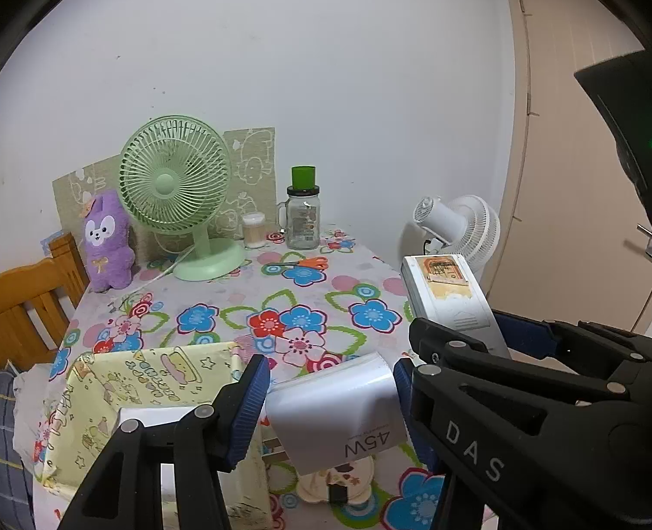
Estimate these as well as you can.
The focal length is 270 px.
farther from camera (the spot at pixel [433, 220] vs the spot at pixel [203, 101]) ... The spot at pixel [433, 220]
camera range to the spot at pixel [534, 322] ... 10 cm
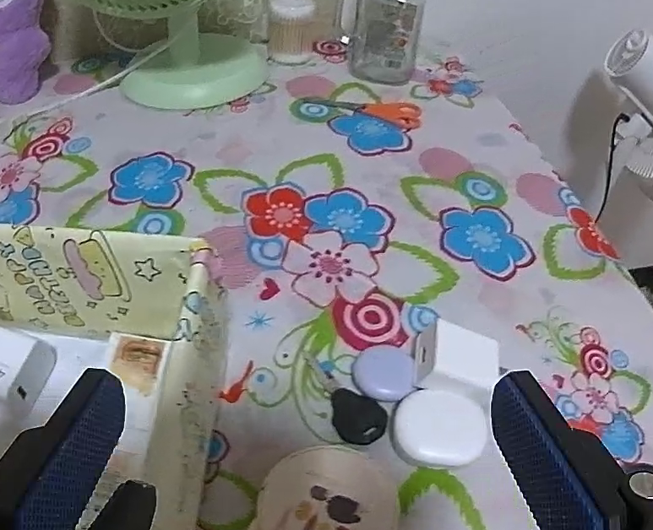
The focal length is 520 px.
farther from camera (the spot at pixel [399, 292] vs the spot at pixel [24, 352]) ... The spot at pixel [399, 292]
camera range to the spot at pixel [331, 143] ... 49 cm
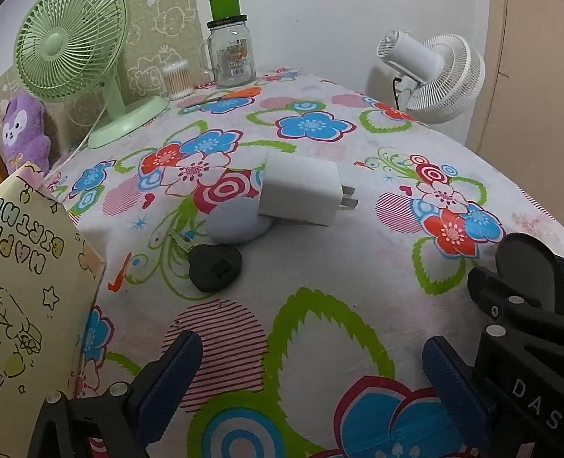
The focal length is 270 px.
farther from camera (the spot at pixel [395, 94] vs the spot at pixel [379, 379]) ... The spot at pixel [395, 94]
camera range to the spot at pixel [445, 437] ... 7 cm
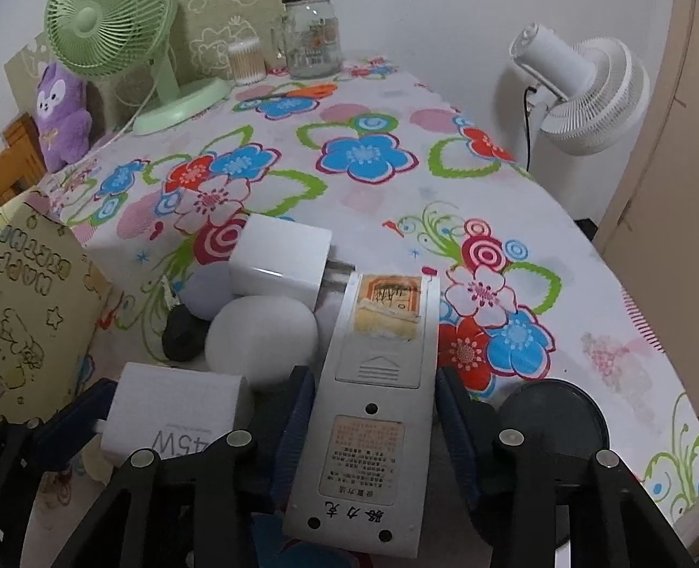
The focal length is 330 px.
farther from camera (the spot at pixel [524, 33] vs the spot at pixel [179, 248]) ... The spot at pixel [524, 33]
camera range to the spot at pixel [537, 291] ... 16 cm
